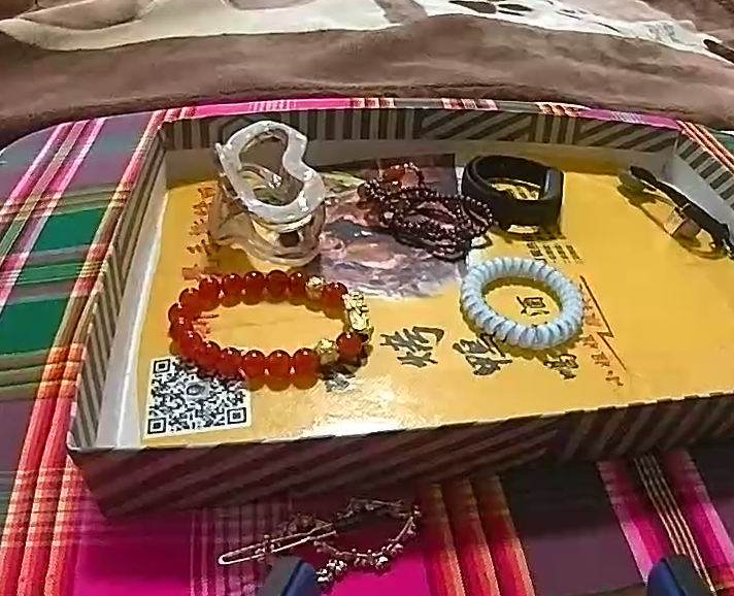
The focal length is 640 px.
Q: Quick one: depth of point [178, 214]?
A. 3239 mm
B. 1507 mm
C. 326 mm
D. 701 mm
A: C.
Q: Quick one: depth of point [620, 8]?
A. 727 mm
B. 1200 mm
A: B.
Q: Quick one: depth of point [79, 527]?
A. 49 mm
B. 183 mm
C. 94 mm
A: B.
